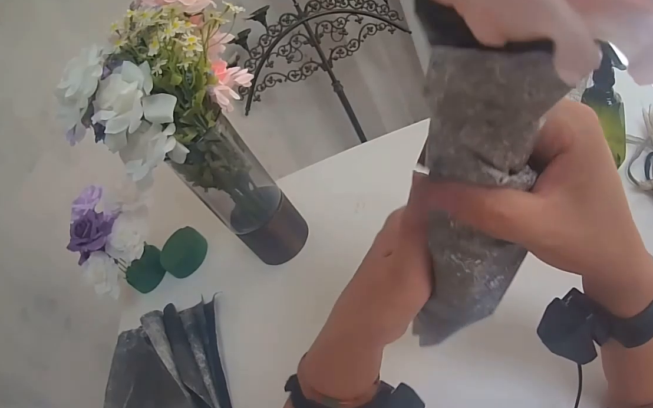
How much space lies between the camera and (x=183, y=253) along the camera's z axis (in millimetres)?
660

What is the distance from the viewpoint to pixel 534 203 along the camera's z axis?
0.122 m

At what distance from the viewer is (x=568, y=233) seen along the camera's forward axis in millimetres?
122

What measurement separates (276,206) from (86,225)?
1.087 feet

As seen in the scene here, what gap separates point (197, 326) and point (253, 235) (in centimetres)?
17.6

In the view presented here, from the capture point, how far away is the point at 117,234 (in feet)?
1.809

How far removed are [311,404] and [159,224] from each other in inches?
23.85

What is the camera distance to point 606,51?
0.992 ft

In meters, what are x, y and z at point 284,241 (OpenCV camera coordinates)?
(-0.063, 0.056, 0.538)

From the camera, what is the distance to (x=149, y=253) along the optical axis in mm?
676

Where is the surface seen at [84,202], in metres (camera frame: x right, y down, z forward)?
(-0.452, -0.013, 0.566)

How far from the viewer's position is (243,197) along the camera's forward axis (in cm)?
52.2

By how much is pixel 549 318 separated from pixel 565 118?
13.9cm

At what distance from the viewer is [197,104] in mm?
373

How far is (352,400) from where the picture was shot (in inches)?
8.93

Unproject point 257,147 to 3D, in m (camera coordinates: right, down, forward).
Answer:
(-0.235, -0.193, 1.214)
